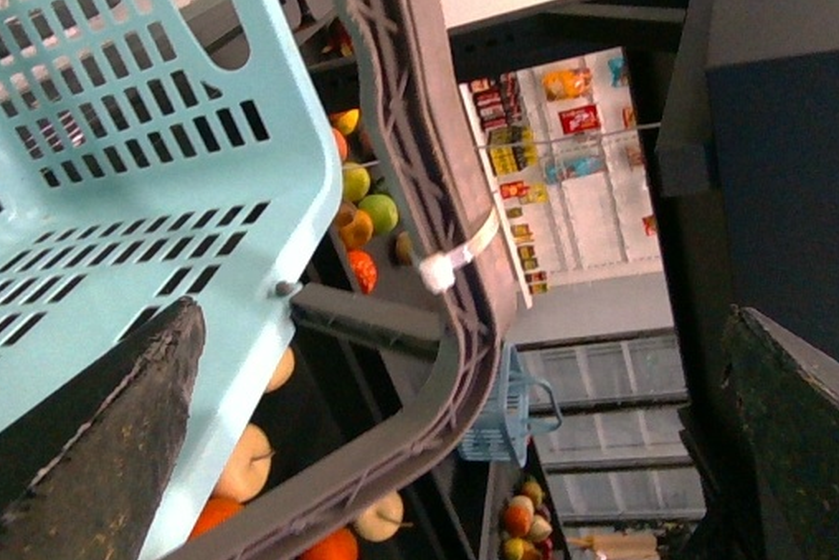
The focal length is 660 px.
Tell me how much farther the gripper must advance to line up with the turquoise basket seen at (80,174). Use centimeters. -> 25.8
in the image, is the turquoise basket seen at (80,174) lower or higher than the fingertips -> higher
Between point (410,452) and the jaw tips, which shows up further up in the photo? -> the jaw tips
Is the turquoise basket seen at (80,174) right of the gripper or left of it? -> left
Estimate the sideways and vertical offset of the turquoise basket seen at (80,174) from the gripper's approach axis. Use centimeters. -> left 19.7, down 11.7
